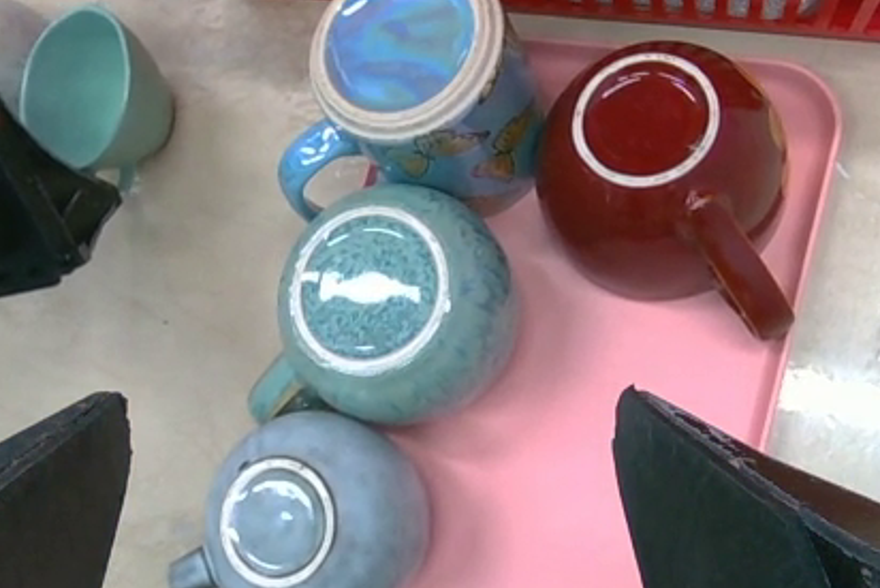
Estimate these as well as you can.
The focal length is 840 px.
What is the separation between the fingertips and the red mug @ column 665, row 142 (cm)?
22.2 cm.
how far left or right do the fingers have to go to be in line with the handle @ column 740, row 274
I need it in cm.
14.4 cm to the right.
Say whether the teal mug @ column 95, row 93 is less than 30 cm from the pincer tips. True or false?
False.
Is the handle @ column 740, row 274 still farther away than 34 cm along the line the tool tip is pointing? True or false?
False.
